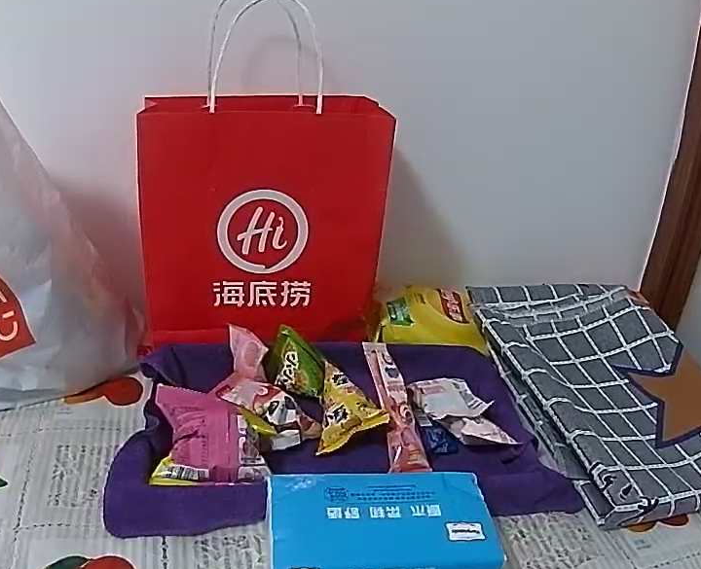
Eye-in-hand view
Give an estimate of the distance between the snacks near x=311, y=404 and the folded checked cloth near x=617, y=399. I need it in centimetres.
33 cm

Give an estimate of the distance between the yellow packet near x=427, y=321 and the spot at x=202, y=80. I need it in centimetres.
36 cm

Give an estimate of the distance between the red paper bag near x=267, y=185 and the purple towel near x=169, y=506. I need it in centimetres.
29 cm

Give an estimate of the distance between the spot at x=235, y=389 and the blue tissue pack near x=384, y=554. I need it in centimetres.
21 cm

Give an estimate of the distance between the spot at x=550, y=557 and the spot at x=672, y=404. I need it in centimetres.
28 cm

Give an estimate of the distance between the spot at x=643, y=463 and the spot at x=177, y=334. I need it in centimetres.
47 cm

